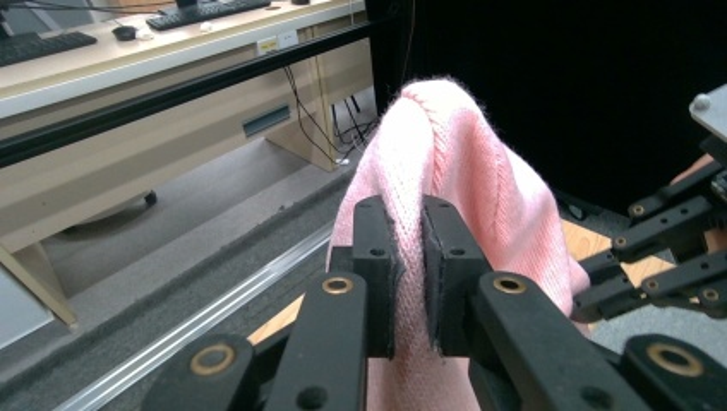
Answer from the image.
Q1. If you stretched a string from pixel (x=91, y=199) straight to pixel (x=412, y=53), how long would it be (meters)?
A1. Close to 1.146 meters.

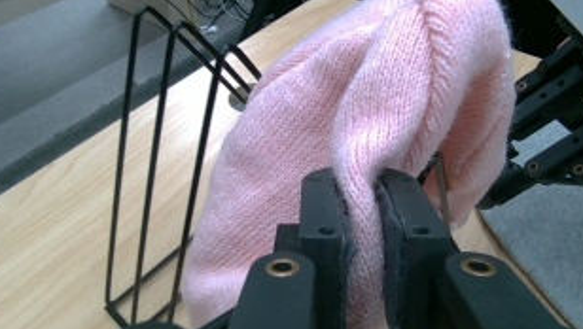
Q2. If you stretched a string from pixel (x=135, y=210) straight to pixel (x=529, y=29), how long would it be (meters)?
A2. Close to 1.148 meters.

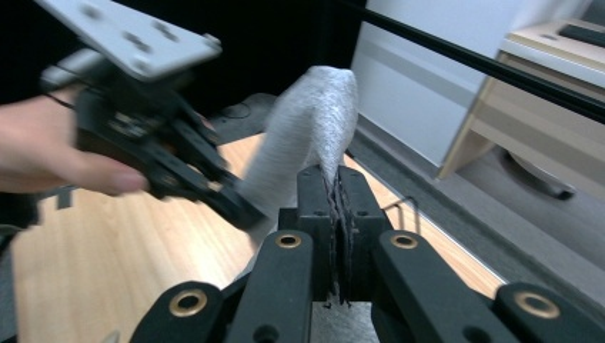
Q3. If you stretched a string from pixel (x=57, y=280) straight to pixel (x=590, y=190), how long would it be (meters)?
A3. Close to 1.554 meters.

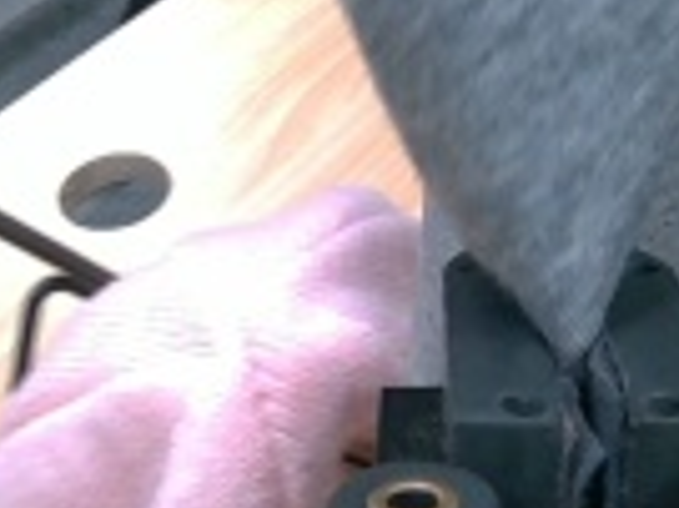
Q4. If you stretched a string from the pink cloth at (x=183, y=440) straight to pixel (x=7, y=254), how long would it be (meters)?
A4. Close to 0.333 meters.

